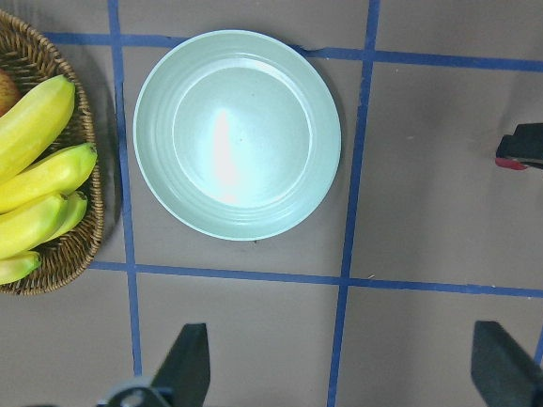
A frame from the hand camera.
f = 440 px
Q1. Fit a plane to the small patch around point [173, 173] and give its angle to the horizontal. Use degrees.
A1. about 28°

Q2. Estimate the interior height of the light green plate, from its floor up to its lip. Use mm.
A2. about 20 mm

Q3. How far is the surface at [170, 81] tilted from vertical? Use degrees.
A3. about 59°

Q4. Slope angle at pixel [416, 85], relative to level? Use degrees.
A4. about 0°

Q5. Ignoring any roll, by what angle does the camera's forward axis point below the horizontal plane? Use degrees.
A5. about 72°

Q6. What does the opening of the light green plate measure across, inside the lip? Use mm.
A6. about 186 mm

